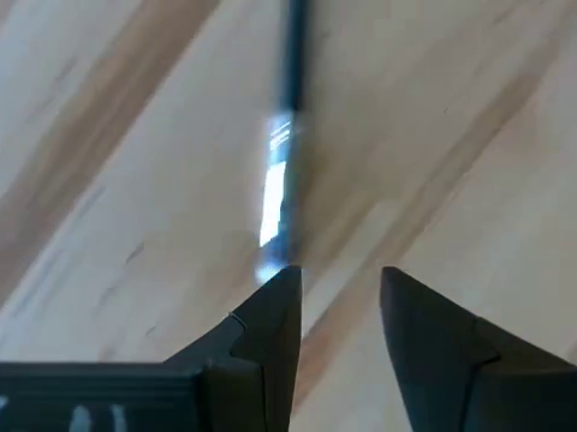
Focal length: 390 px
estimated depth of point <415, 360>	0.08 m
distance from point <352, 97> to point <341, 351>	0.09 m
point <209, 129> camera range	0.12 m
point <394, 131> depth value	0.13 m
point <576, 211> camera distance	0.14 m
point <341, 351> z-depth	0.14 m
